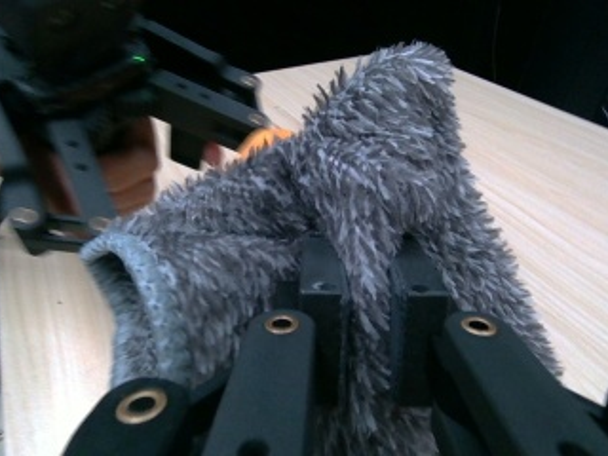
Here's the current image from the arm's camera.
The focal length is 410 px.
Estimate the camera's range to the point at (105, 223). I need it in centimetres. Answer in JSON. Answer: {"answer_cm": 14.0}
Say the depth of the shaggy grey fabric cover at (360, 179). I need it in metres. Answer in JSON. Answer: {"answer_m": 0.087}
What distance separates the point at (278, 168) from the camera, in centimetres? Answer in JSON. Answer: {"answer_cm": 9.6}
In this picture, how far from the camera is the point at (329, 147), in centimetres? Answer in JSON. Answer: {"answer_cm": 9.0}
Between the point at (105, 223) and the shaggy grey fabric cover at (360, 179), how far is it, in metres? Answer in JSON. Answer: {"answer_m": 0.095}
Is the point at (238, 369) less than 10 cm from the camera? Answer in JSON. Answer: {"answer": true}
